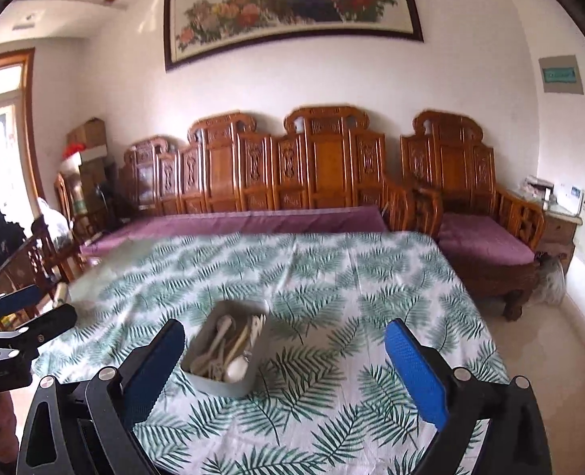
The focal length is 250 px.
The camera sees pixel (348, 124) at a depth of 1.37 meters.
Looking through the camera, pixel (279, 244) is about 0.86 meters away.
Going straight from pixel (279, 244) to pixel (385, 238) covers 0.38 meters.
